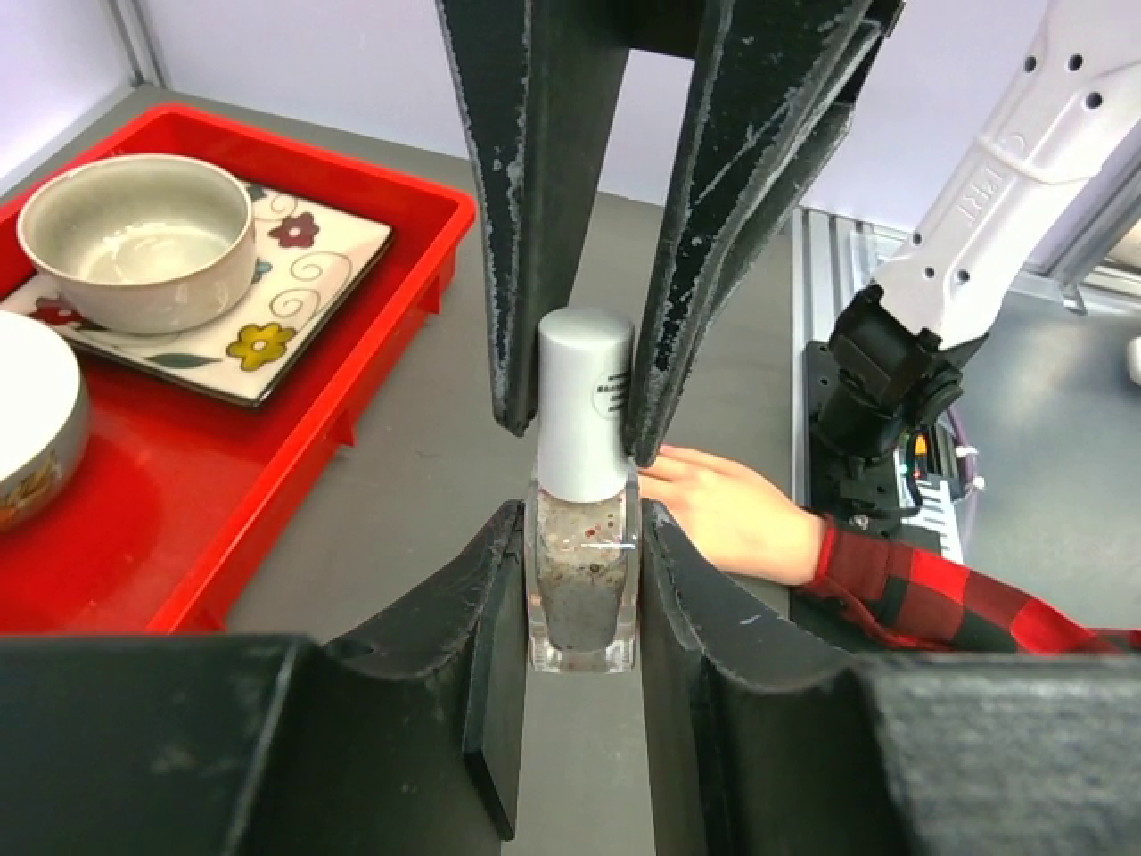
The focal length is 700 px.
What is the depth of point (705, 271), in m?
0.096
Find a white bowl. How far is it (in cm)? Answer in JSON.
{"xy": [139, 239], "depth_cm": 52.9}
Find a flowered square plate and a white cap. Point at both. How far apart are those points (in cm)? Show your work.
Flowered square plate: at (314, 248), depth ≈ 56.7 cm
White cap: at (583, 343), depth ≈ 10.5 cm
Difference in the image plane ≈ 25.6 cm
Depth difference = 56.7 - 10.5 = 46.2 cm
Straight-line distance = sqrt(difference in the image plane^2 + depth difference^2) = sqrt(25.6^2 + 46.2^2) = 52.8 cm
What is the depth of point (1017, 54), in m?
0.609
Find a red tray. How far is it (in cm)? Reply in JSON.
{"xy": [188, 485], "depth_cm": 45.5}
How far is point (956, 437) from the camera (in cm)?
57.4
